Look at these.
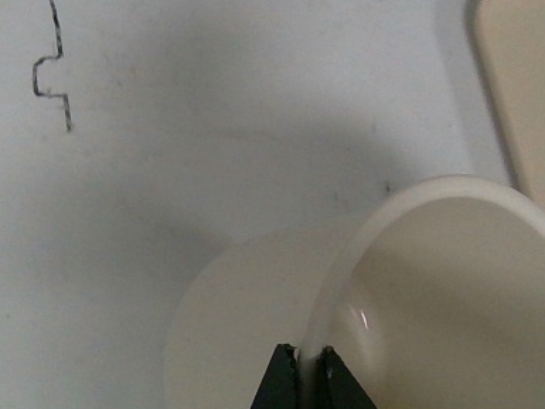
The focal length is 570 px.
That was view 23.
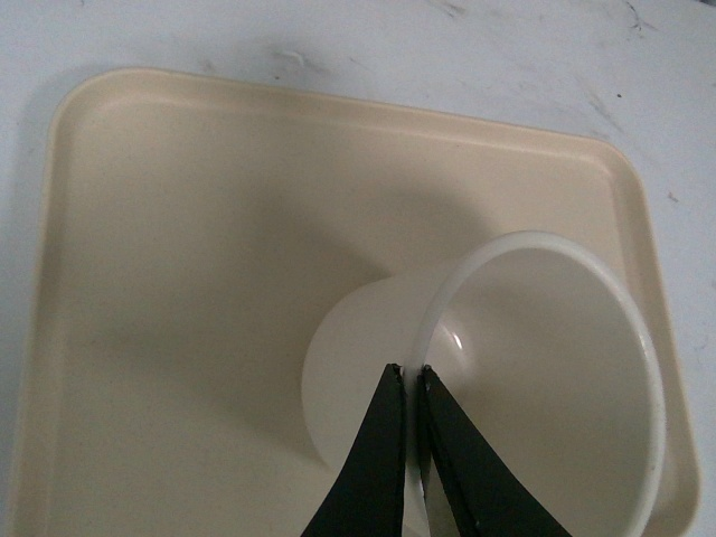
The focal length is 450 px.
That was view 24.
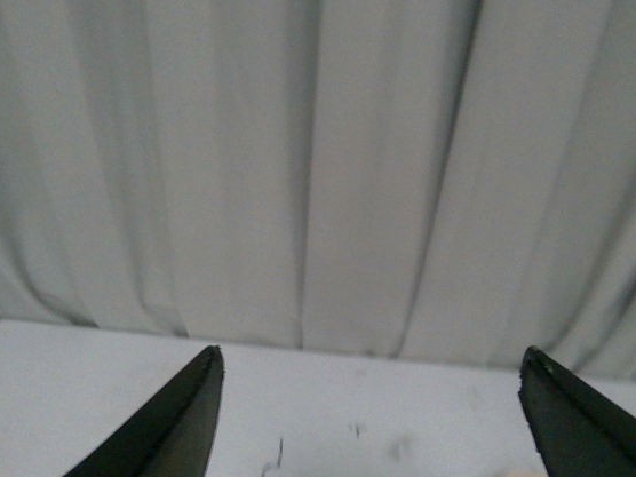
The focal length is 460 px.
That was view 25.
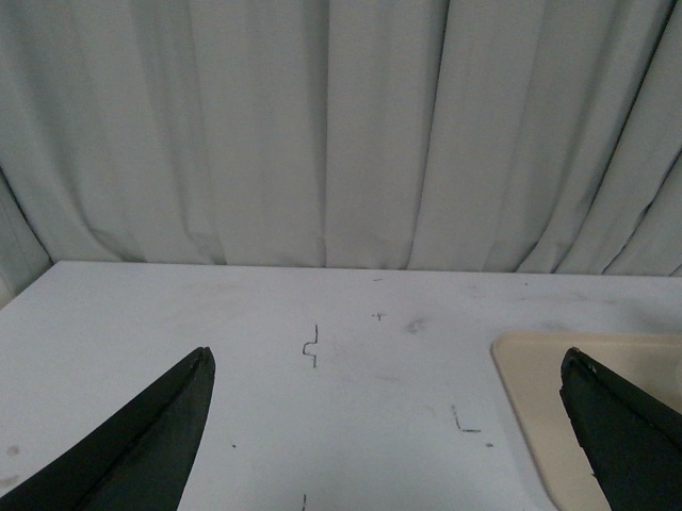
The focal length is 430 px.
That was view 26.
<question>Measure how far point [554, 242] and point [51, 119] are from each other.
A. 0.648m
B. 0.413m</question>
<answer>A.</answer>
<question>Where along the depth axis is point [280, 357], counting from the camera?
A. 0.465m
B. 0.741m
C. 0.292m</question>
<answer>A.</answer>
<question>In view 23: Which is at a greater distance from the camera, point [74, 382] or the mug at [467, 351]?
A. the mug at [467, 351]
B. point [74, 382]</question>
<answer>B.</answer>
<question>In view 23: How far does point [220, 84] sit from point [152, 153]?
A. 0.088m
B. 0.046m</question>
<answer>B.</answer>
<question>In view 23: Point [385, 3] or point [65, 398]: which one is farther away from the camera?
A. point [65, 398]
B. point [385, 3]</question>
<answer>B.</answer>
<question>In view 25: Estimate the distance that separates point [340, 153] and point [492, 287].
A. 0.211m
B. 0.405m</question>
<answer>A.</answer>
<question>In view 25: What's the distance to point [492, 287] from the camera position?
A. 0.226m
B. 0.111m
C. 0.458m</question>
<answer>C.</answer>
